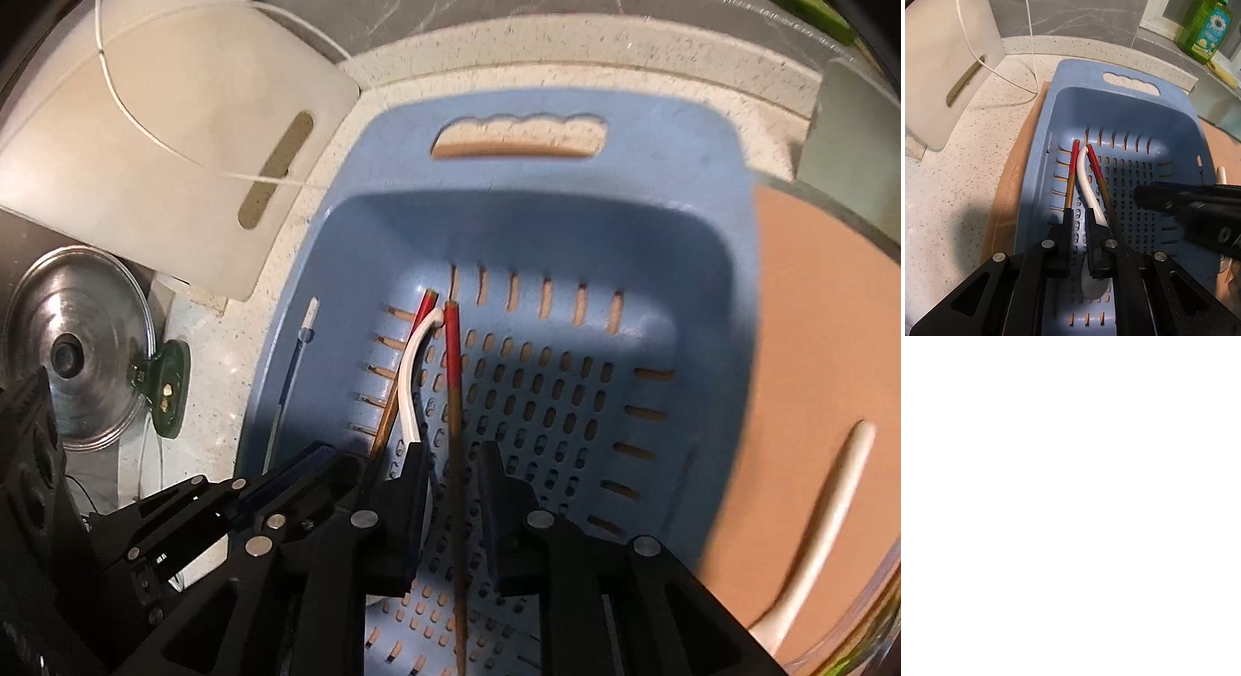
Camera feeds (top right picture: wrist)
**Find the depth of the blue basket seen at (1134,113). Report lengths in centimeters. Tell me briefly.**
The blue basket seen at (1134,113) lies at roughly 16.9 cm from the camera.

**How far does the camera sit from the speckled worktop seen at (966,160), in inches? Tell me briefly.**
The distance between the lens and the speckled worktop seen at (966,160) is 7.5 in.

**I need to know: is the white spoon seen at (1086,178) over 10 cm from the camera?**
Yes

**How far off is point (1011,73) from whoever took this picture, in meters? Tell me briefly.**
From the lens, point (1011,73) is about 0.266 m away.

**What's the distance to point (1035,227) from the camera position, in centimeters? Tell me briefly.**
From where the picture was taken, point (1035,227) is about 10.5 cm away.

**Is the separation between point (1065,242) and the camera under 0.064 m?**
No

